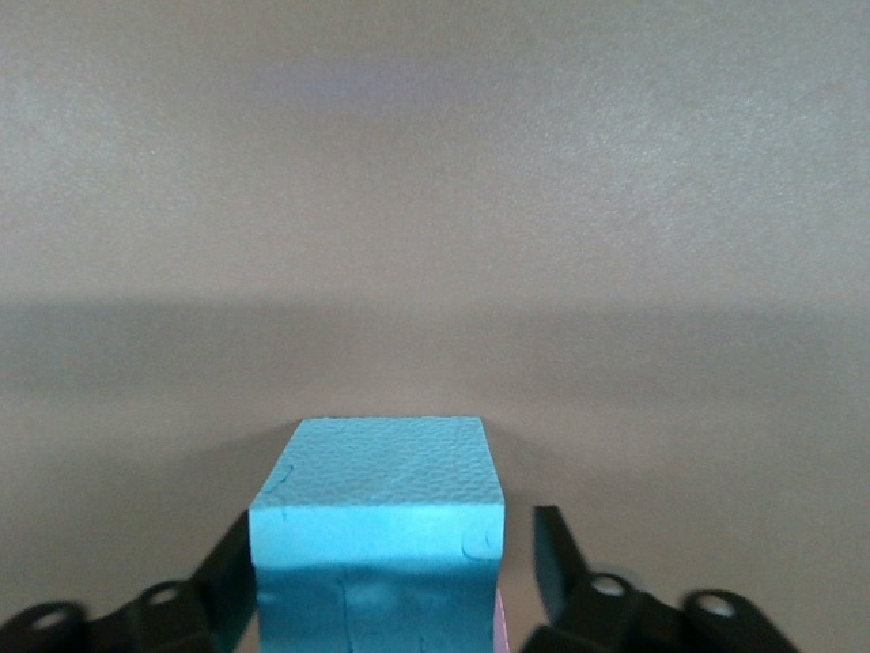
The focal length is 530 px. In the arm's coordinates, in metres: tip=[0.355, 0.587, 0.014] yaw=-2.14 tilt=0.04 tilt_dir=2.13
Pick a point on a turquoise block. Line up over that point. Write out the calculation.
Turquoise block: pixel (381, 524)
Where the gripper would land: (403, 520)
Gap right in the picture: about -0.001 m
Gap up in the picture: about 0.024 m
Picture right, in the arm's axes = (cos(yaw), sin(yaw)) = (cos(-2.14), sin(-2.14)) = (-0.539, -0.842)
Picture up, in the arm's axes = (-sin(yaw), cos(yaw)) = (0.842, -0.539)
Move = gap right * picture right + gap up * picture up = -0.001 * (-0.539, -0.842) + 0.024 * (0.842, -0.539) = (0.021, -0.012) m
Goal = tip + move = (0.355, 0.587) + (0.021, -0.012) = (0.376, 0.575) m
Length of the move = sqrt(0.021^2 + (-0.012)^2) = 0.024 m
Already lined up (within 0.02 m)? 0.024 >= 0.02, so no
